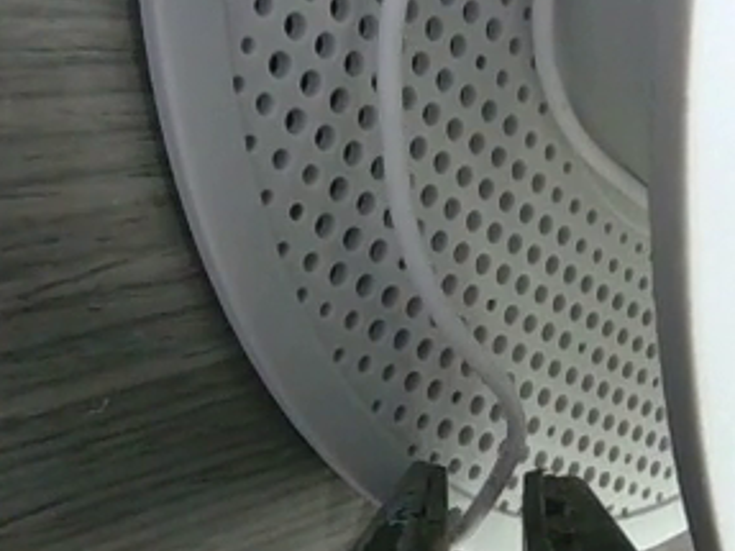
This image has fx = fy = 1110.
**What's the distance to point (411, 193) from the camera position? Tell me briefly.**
Looks like 0.140 meters.

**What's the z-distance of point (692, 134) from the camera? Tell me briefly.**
Estimated at 0.074 meters.

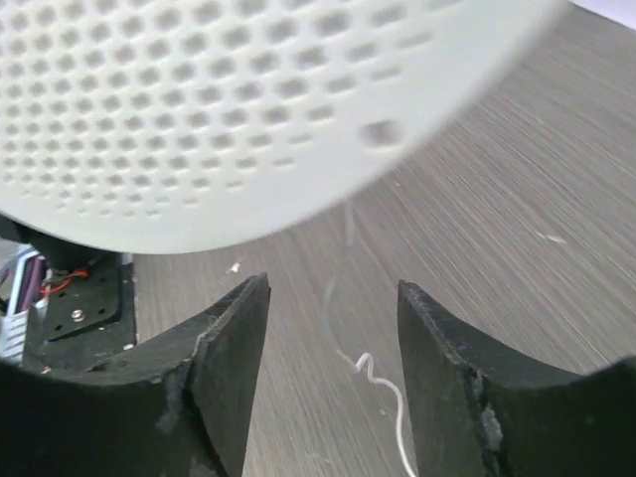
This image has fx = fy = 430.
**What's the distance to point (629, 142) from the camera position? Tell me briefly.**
Looks like 0.427 meters.

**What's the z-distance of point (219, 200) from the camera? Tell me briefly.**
Estimated at 0.069 meters.

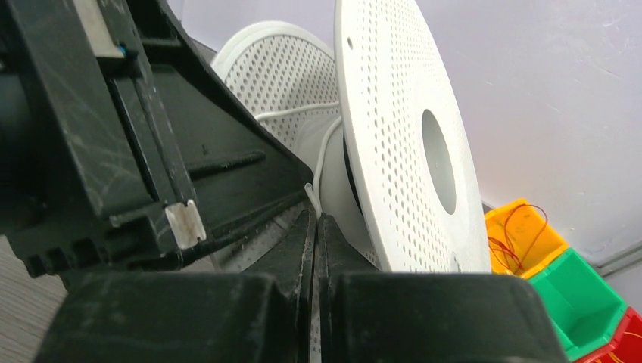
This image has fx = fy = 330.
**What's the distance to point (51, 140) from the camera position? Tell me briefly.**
Looks like 0.062 meters.

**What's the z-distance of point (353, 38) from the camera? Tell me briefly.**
Estimated at 0.103 meters.

